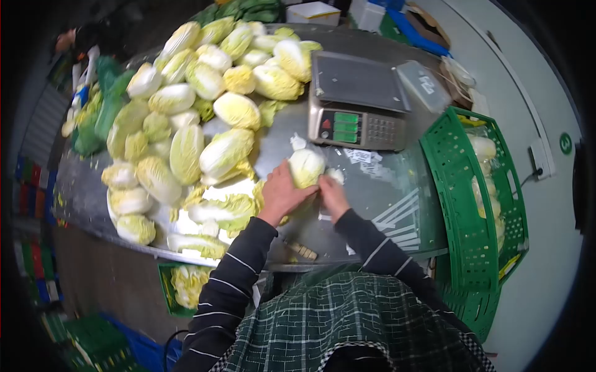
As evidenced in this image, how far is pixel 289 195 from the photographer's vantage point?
1.290 ft

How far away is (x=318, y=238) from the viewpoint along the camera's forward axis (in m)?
0.530

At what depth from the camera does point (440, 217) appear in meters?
0.547

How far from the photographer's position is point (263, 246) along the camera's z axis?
0.347 metres

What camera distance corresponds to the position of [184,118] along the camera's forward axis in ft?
1.675

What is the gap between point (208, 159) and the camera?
1.537 feet

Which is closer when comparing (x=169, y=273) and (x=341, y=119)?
(x=341, y=119)

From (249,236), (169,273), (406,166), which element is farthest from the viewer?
(169,273)

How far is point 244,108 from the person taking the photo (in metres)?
0.496

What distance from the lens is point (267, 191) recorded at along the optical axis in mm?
412

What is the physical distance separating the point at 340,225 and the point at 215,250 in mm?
350

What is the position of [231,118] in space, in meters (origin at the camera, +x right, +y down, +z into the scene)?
(-0.190, -0.197, 0.505)

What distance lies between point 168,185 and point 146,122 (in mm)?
226

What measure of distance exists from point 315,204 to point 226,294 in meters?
0.343

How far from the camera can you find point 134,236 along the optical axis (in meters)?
0.413

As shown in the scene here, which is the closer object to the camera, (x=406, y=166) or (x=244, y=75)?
(x=244, y=75)

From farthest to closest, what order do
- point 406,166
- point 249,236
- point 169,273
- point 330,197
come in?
1. point 169,273
2. point 406,166
3. point 330,197
4. point 249,236

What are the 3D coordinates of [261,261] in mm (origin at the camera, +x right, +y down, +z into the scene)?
(-69, 147, 347)

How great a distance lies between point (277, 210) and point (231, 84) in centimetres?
40.7

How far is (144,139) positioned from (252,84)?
38.1cm

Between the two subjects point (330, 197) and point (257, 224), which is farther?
point (330, 197)

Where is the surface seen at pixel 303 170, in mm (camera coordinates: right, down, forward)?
(16, -39, 463)

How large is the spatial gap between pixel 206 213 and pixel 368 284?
455mm
